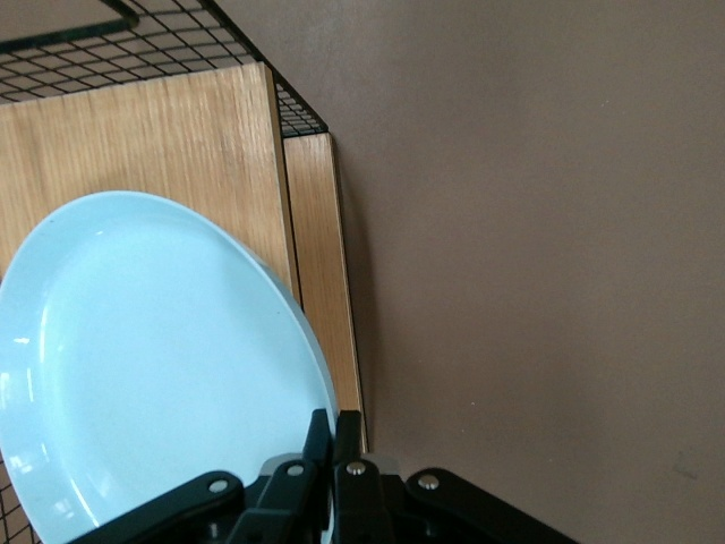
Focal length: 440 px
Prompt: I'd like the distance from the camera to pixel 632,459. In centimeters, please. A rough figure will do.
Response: approximately 35 cm

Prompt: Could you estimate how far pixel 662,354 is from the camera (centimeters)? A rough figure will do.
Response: approximately 34 cm

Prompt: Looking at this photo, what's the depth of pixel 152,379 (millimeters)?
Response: approximately 198 mm

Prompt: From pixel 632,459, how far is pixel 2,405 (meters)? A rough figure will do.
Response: approximately 0.42 m

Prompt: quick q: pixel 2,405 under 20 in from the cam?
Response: yes

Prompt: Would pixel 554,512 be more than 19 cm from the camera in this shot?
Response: yes

